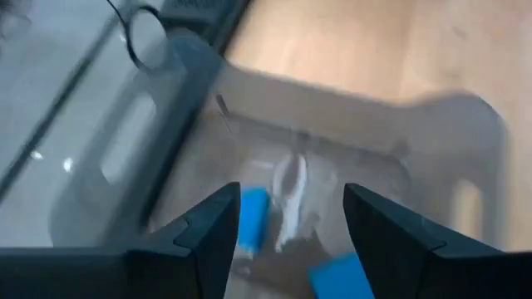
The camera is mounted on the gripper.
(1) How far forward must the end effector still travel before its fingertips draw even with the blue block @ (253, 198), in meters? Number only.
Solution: 0.067
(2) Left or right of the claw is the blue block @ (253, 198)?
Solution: left
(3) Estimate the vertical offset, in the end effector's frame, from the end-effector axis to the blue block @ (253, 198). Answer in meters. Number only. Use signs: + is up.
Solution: -0.038
